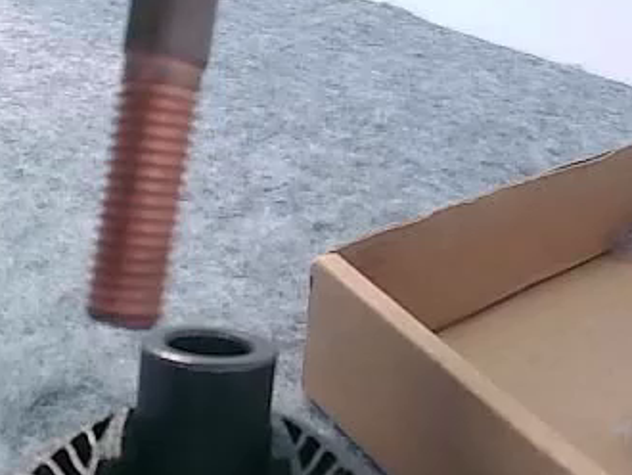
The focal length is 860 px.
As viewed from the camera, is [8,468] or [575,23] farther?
[575,23]

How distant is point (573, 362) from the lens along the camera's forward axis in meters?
0.238

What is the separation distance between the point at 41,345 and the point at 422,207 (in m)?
0.139

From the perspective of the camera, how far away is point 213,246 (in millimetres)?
264

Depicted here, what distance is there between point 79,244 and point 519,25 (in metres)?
0.279

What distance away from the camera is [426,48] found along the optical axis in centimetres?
43.5

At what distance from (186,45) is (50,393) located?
0.438 feet

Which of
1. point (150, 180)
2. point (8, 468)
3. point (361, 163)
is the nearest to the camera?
point (150, 180)

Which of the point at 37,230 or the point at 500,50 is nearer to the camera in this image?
the point at 37,230

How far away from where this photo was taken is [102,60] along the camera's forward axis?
37.7cm

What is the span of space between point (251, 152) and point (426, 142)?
0.071 meters

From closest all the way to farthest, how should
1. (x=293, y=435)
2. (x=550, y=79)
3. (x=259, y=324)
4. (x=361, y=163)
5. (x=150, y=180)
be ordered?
(x=150, y=180), (x=293, y=435), (x=259, y=324), (x=361, y=163), (x=550, y=79)

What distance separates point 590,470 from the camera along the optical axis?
14.8cm

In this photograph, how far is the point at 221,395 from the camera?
11.3 cm

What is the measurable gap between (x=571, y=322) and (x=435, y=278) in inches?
1.92

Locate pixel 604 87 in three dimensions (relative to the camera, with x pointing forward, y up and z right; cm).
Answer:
(42.0, 7.1, 13.5)

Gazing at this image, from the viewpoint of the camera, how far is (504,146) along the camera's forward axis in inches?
13.75

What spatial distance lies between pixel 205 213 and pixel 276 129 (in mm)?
72

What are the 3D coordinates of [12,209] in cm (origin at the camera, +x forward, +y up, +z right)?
(26.9, 0.9, -9.6)

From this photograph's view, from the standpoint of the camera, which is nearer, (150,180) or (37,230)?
(150,180)

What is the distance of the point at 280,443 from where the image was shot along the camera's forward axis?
11.9 cm

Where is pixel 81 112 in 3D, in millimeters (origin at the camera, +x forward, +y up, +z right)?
(331, 49, -91)

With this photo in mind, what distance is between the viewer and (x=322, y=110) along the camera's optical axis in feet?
1.173
